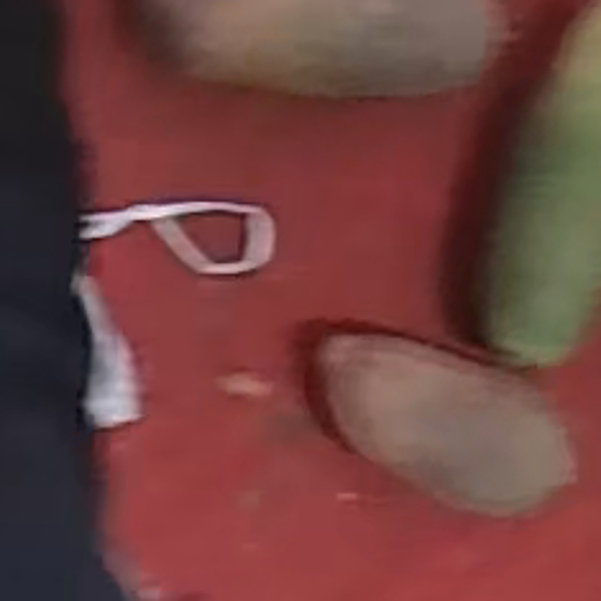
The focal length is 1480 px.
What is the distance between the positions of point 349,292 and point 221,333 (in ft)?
0.202

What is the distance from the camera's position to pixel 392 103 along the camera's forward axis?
0.677 m

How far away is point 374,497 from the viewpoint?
67.3 centimetres

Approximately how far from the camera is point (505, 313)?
0.653 m

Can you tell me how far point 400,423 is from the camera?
25.00 inches

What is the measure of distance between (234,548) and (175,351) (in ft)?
0.300

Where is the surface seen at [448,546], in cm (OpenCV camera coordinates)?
(6.7, 11.1, 67.9)

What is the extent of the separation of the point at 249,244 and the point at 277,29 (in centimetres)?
9.8

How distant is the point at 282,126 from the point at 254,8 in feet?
0.200

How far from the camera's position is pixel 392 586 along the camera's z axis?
2.201ft

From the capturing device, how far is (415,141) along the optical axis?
0.681 metres

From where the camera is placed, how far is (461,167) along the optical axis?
68.6cm

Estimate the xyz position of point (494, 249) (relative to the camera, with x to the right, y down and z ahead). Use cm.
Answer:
(8.6, -2.3, 67.4)

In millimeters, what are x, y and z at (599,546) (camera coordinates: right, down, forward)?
(137, 113, 695)

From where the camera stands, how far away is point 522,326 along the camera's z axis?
649 mm

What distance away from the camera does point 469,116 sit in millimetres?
683

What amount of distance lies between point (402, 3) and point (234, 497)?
228 millimetres

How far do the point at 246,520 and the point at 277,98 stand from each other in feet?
0.620
